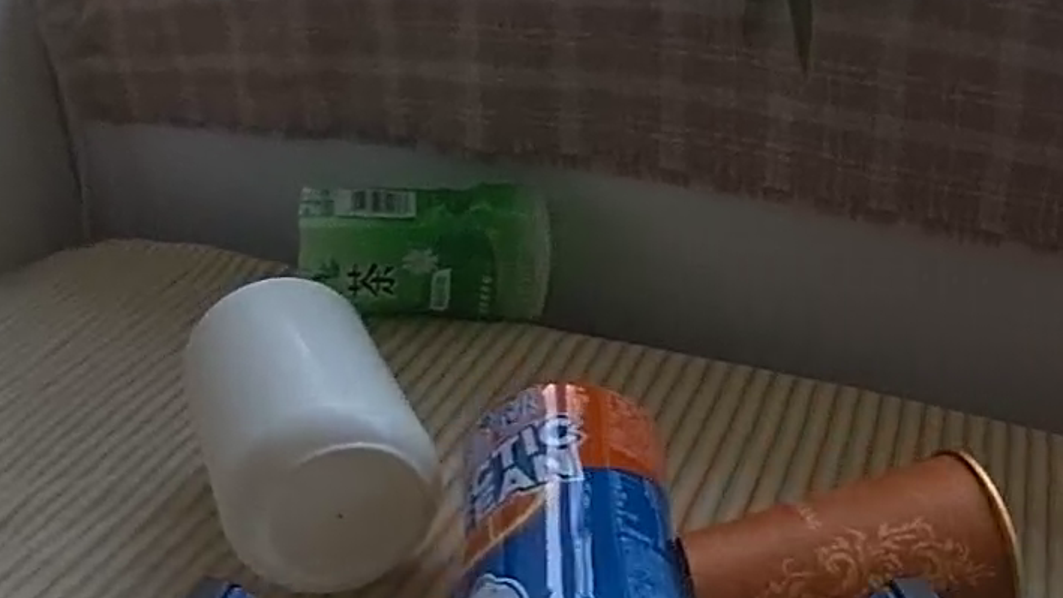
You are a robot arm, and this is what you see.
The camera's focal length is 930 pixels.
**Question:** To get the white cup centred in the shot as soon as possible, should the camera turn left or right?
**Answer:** left

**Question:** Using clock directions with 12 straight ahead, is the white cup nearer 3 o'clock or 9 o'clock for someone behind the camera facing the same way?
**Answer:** 9 o'clock

